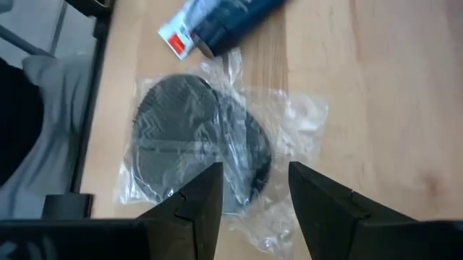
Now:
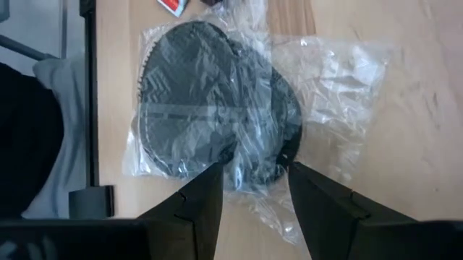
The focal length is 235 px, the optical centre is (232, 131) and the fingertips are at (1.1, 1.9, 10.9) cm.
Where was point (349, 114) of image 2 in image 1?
[303, 148]
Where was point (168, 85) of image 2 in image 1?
[160, 124]
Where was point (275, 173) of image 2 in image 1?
[250, 196]
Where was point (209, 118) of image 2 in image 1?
[196, 152]
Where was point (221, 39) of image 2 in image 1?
[207, 89]
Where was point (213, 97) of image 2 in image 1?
[200, 135]
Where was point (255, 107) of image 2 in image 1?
[233, 143]
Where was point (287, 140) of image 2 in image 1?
[259, 168]
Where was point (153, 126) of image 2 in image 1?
[145, 158]
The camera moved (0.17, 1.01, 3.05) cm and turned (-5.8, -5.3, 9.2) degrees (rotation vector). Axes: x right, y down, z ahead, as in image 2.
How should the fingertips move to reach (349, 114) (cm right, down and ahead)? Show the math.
Match in image 1: (303, 148)
Lens distortion: small
Corrected for the turn = (303, 148) rotated by (5.8, 5.3, -9.2) degrees = (327, 111)
Parallax in x = 327 − 349 = -22 px
Pixels from centre = 327 − 232 = 95 px
Depth = (focal length × move right − pixels from centre × move ahead) / parallax = (235 × 0.17 − 95 × 3.05) / (-22) = (39.95 − 289.75) / (-22) = -249.8 / (-22) = 11.4 cm
Right of the camera = (x − centre x) × depth / focal length = (349 − 232) × 11.4 / 235 = 5.7 cm
Down from the camera = (y − centre y) × depth / focal length = (114 − 131) × 11.4 / 235 = -0.8 cm
Offset = (right, down, depth) − fingertips = (5.7, -0.8, 11.4) − (1.1, 1.9, 10.9) = (4.6, -2.7, 0.5) cm
Would the fingertips close on that exact spot? no
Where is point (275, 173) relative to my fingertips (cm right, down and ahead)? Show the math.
Match in image 1: (250, 196)
Lens distortion: small
Corrected for the turn = (250, 196) rotated by (5.8, 5.3, -9.2) degrees = (280, 166)
Parallax in y = 166 − 173 = -7 px, too small to triangulate
Estimated depth ≈ 12.2 cm
Right of the camera = (x − centre x) × depth / focal length = (275 − 232) × 12.2 / 235 = 2.2 cm
Down from the camera = (y − centre y) × depth / focal length = (173 − 131) × 12.2 / 235 = 2.2 cm
Offset = (right, down, depth) − fingertips = (2.2, 2.2, 12.2) − (1.1, 1.9, 10.9) = (1.1, 0.3, 1.3) cm
Would the fingertips close on that exact spot? maybe
